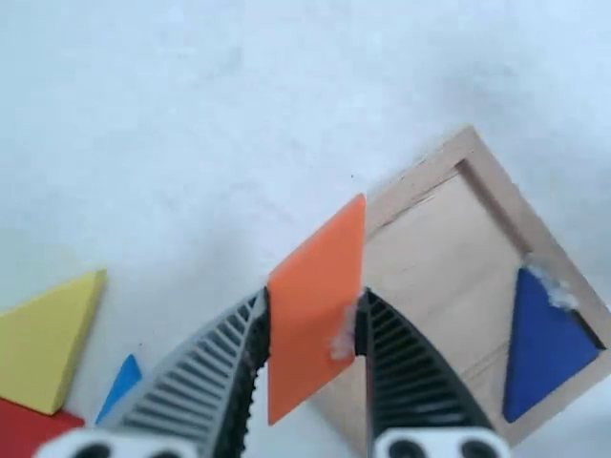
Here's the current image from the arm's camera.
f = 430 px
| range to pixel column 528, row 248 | 0.177 m |
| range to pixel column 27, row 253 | 0.188 m |
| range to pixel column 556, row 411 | 0.183 m |
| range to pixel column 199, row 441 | 0.077 m |
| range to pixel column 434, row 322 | 0.186 m |
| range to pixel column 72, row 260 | 0.188 m |
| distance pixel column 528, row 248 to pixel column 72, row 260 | 0.192 m |
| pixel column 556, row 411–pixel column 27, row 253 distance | 0.237 m |
